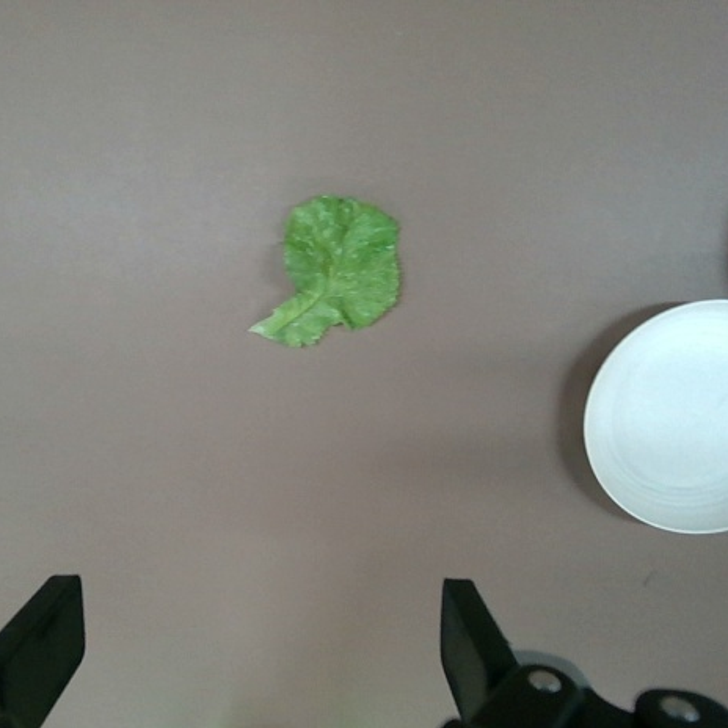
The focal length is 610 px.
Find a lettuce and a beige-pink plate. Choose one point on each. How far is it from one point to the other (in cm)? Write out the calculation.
Lettuce: at (334, 270), depth ≈ 59.2 cm
Beige-pink plate: at (695, 416), depth ≈ 59.0 cm
Offset across the image ≈ 38.1 cm
Depth offset = 59.2 − 59.0 = 0.2 cm
Total distance = √(offset across the image² + depth offset²) = √(38.1² + 0.2²) = 38.1 cm
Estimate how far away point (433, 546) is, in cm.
64.3
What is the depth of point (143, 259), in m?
0.613
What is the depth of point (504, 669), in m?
0.113
